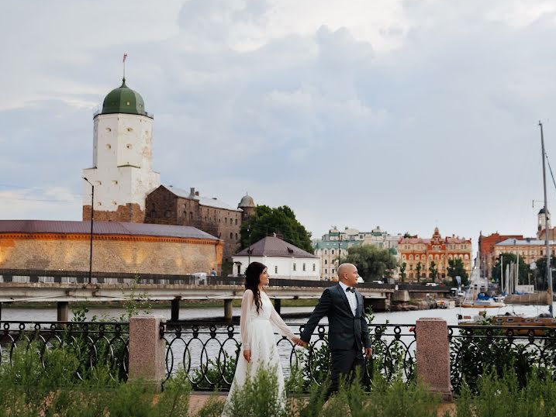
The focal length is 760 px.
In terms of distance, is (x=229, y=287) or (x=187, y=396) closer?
(x=187, y=396)

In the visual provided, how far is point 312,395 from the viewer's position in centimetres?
554

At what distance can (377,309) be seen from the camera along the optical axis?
76.6 m

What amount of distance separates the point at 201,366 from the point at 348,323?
331 centimetres

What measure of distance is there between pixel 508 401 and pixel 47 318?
170 ft

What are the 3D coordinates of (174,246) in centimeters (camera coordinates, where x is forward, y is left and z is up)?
(7872, 1071, -391)

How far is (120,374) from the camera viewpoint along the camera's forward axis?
11.2 m

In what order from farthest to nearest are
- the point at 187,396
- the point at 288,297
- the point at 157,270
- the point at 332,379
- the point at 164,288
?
the point at 157,270 → the point at 288,297 → the point at 164,288 → the point at 332,379 → the point at 187,396

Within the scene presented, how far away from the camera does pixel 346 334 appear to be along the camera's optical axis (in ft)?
25.4

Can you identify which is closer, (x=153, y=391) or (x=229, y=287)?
(x=153, y=391)

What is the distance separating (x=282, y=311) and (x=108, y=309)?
16.0 meters

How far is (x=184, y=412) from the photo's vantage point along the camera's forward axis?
541 cm

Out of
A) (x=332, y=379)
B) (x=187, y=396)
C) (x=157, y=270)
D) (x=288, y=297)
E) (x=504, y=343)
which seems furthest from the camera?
(x=157, y=270)

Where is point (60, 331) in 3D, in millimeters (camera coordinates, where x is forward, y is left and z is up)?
(10402, 2977, -1686)

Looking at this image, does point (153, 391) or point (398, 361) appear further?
point (398, 361)

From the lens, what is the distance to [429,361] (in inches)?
370

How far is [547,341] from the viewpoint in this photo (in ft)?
32.0

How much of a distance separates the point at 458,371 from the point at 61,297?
35.7 meters

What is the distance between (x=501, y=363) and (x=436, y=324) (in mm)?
1393

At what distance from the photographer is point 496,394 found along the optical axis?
5.54m

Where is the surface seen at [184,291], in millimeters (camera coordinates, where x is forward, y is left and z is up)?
(50932, 6255, -5608)

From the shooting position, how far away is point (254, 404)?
5.23m

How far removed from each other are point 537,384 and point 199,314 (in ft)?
185
